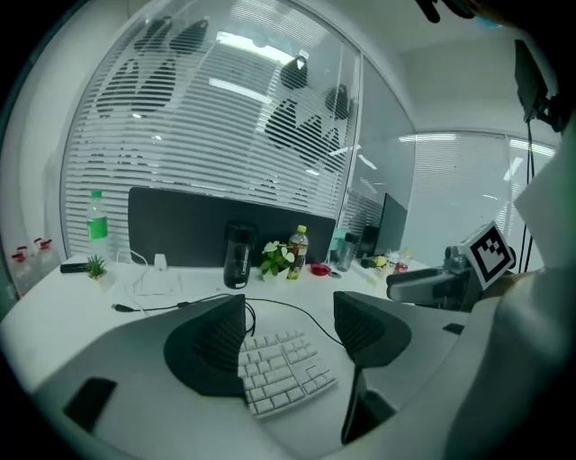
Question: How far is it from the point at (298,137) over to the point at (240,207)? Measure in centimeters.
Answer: 41.1 centimetres

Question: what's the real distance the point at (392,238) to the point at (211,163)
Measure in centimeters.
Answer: 115.3 centimetres

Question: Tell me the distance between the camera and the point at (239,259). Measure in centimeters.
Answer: 34.5 centimetres

